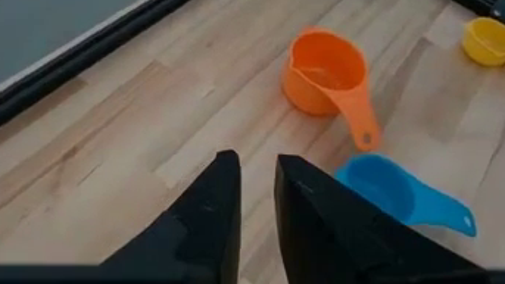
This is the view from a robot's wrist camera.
Q: Which direction along the image's vertical axis must the gripper shift to point at the light blue cup at (417, 205)?
A: Down
Q: Find: distance between gripper tips and the handle at (352, 102).
A: 378 millimeters
Q: What is the distance that the fingertips are from the orange cup at (336, 58)?
A: 431 millimeters
